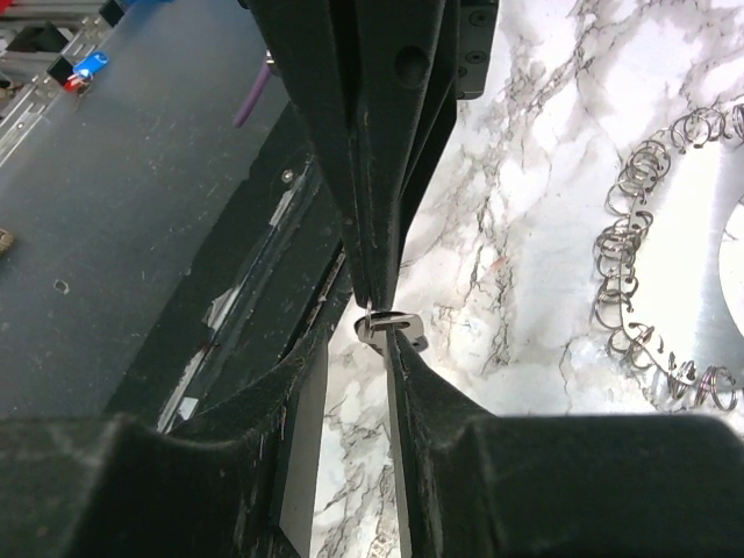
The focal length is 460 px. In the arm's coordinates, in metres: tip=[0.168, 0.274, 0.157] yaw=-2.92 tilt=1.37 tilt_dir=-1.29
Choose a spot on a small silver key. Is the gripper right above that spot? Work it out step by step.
Small silver key: pixel (370, 328)
Going straight down, the gripper lands at: (433, 424)
Error right in the image ≈ 0.001 m
Error up in the image ≈ 0.009 m
Image right, in the arm's axes = (cos(yaw), sin(yaw)) = (cos(-2.92), sin(-2.92)) = (-0.976, -0.220)
Image up, in the arm's axes = (-sin(yaw), cos(yaw)) = (0.220, -0.976)
Move = error right · image right + error up · image up = 0.001 · (-0.976, -0.220) + 0.009 · (0.220, -0.976) = (0.001, -0.009) m
Goal = tip + move = (0.168, 0.274) + (0.001, -0.009) = (0.169, 0.265) m
Distance to move = √(0.001² + (-0.009)²) = 0.009 m
Lined up (within 0.02 m)? 0.009 < 0.02, so yes
